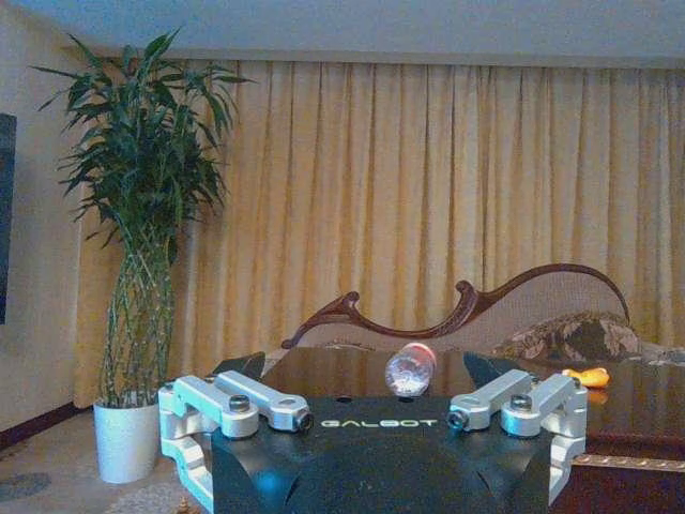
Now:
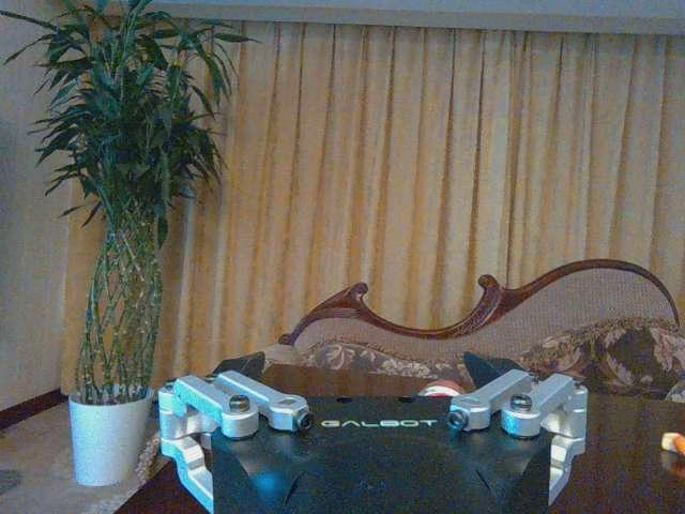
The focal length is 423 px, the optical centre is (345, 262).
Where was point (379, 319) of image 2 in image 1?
[370, 323]
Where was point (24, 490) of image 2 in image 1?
[56, 488]
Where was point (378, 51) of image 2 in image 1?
[360, 85]
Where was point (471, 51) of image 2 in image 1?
[443, 84]
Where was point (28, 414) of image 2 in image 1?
[46, 426]
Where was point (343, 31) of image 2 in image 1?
[328, 68]
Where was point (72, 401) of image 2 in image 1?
[96, 405]
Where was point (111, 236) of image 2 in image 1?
[129, 256]
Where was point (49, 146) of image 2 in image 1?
[75, 178]
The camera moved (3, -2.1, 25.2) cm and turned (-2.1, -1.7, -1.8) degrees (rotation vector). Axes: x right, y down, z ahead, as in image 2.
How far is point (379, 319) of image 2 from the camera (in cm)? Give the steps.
In image 1: (370, 323)
Lens distortion: small
Without the rotation = (370, 323) rotated by (2.1, 1.7, 1.8) degrees = (381, 308)
Shift in y = 308 - 319 = -11 px
Pixels from centre = 308 - 262 = 46 px
Depth = (focal length * move down - pixels from centre * move ahead) / shift = (423 * (-2.1) - 46 * 25.2) / (-11) = (-888.3 - 1159.2) / (-11) = -2047.5 / (-11) = 186.1 cm
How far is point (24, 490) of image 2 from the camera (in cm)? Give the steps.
In image 1: (56, 488)
Lens distortion: small
Without the rotation = (56, 488) rotated by (2.1, 1.7, 1.8) degrees = (73, 456)
Shift in x = 73 - 24 = 49 px
Pixels from centre = 73 - 345 = -272 px
Depth = (focal length * move right - pixels from centre * move ahead) / shift = (423 * 3 - (-272) * 25.2) / 49 = (1269 - (-6854.4)) / 49 = 8123.4 / 49 = 165.8 cm
